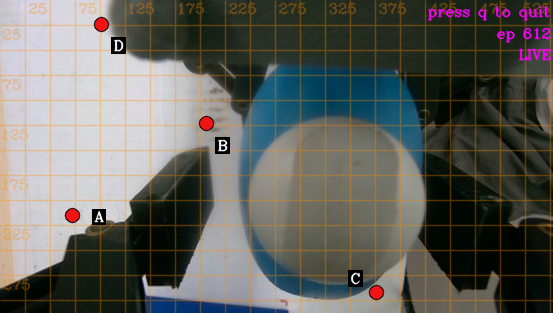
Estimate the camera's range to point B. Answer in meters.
About 0.335 meters
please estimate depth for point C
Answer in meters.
About 0.348 meters
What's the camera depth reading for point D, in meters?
About 0.329 meters
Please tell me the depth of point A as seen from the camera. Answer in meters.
About 0.356 meters
